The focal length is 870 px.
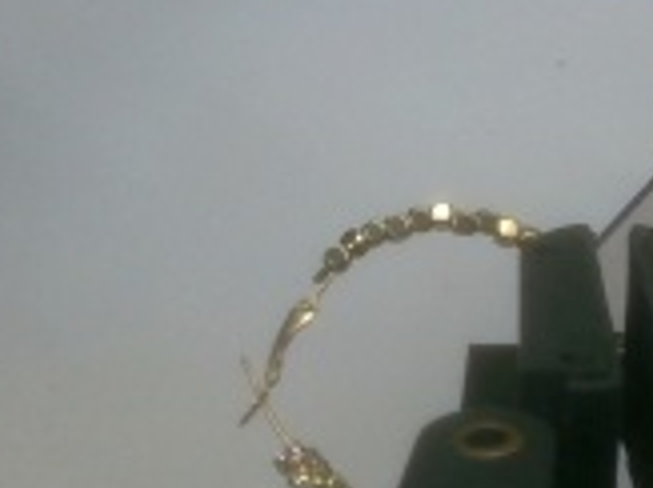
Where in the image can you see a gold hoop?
(346, 358)

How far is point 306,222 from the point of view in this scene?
1.241ft

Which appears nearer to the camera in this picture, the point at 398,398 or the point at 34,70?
the point at 398,398

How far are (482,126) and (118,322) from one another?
17.6cm

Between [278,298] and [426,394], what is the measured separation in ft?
0.242

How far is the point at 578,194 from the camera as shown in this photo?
1.201 ft

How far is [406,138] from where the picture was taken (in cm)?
40.1

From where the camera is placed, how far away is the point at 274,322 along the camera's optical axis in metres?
0.348

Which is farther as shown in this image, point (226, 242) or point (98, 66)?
point (98, 66)

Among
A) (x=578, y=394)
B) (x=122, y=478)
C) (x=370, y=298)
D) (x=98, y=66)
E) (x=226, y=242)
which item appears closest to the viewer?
(x=578, y=394)

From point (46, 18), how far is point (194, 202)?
0.536 ft

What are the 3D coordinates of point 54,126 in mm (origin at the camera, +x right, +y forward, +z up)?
(-121, 438, 55)

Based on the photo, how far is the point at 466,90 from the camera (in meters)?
0.417

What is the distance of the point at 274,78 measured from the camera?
440 millimetres

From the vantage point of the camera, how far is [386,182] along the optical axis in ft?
1.267

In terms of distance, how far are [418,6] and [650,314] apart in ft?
1.335

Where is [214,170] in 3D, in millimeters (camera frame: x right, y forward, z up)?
(-47, 405, 33)

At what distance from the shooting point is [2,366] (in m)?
0.355
